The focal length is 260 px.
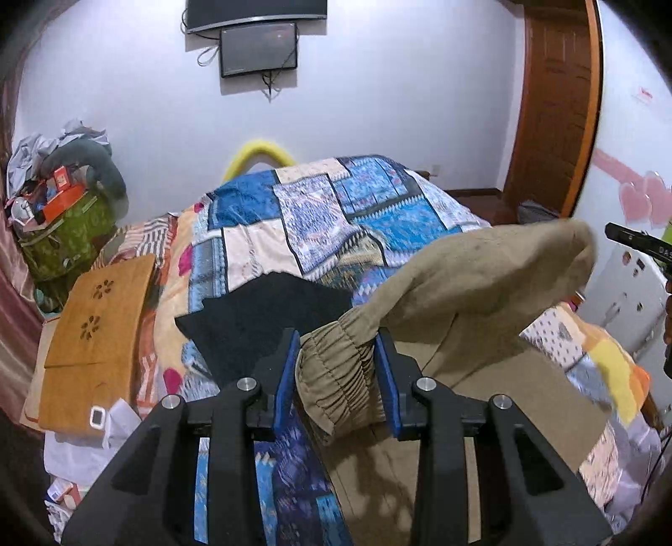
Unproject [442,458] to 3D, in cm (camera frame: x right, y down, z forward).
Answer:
(2.5, 4.4, 4.5)

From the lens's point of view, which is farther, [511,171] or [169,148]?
[511,171]

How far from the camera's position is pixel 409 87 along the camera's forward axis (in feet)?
4.341

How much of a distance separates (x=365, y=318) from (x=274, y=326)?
1.068ft

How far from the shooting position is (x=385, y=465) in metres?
0.131

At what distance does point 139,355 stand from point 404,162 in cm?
183.4

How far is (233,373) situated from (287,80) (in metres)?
1.427

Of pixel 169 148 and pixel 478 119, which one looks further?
pixel 478 119

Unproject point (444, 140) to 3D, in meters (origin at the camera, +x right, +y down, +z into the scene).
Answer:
(0.809, -0.984, 1.662)

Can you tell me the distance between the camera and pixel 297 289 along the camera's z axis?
0.479 m

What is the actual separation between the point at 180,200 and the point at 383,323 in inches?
63.55

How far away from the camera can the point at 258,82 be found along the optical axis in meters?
1.072

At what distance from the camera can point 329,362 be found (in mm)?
108

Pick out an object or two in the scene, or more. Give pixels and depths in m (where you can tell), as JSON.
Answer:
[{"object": "patchwork bedspread", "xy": [319, 219], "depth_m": 0.678}, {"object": "khaki pants", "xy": [475, 290], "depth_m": 0.119}, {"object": "wooden lap tray", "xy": [97, 332]}, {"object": "folded black garment", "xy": [269, 319], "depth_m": 0.424}]

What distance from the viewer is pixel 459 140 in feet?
5.579

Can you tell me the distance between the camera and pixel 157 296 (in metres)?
0.547

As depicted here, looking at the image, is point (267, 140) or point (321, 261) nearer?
point (321, 261)

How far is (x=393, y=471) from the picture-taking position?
12.8 cm
